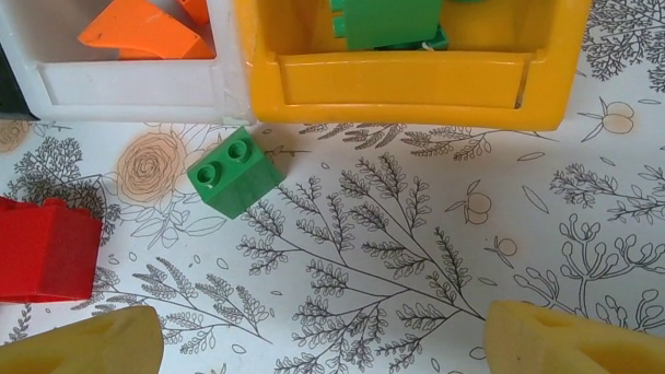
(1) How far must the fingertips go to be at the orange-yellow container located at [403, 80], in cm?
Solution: 10.0
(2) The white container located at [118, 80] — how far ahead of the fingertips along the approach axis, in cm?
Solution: 12.2
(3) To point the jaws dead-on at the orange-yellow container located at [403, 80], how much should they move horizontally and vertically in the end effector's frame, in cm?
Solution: 3.2 to the right; 3.1 up
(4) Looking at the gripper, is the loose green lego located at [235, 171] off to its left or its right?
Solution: left
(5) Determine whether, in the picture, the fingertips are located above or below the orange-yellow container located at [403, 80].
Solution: below
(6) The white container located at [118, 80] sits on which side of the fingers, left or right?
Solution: left
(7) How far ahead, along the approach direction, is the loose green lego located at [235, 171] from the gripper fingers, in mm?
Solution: 89
